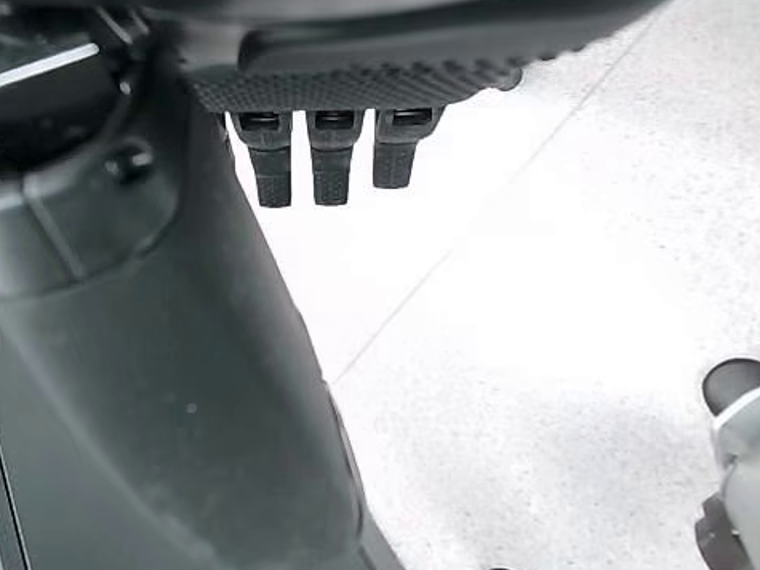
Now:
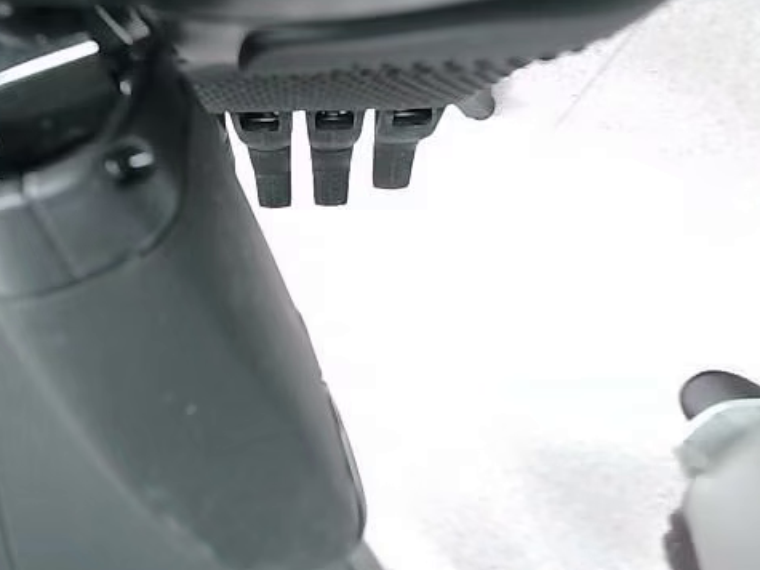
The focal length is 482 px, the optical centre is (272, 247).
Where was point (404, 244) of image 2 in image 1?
[417, 220]
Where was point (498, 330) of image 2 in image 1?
[513, 311]
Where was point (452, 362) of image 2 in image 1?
[464, 343]
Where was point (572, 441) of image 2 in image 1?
[586, 425]
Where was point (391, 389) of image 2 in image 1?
[400, 369]
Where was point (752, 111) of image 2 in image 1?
out of view
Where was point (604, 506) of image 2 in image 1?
[616, 492]
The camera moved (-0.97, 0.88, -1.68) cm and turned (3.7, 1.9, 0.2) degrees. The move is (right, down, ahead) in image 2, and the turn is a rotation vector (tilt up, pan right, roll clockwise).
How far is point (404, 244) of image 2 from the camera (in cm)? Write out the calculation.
Same point in image 1: (417, 220)
Lens distortion: small
Corrected for the turn = (417, 220) rotated by (-3.7, -1.9, -0.2) degrees = (399, 251)
Shift in y = 251 - 244 = 7 px, too small to triangulate
Depth by eye: about 63.6 cm
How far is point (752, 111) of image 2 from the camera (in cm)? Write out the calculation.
Same point in image 1: out of view, so can't triangulate
Depth by eye: about 45.0 cm
